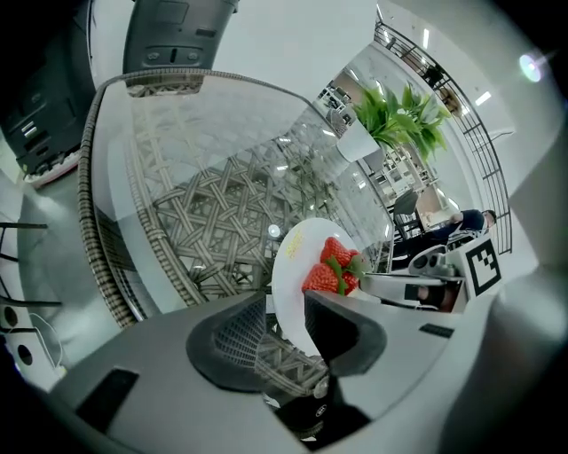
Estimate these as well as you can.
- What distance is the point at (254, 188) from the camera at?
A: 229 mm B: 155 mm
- B
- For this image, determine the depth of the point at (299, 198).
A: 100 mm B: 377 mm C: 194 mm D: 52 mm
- C
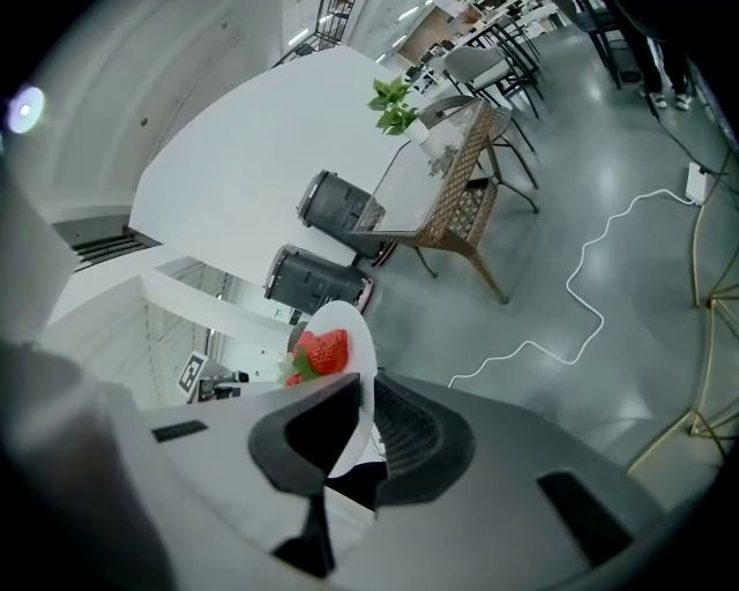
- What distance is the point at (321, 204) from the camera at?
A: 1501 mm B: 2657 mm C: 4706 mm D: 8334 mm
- A
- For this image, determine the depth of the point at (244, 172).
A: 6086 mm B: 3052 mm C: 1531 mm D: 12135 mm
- C
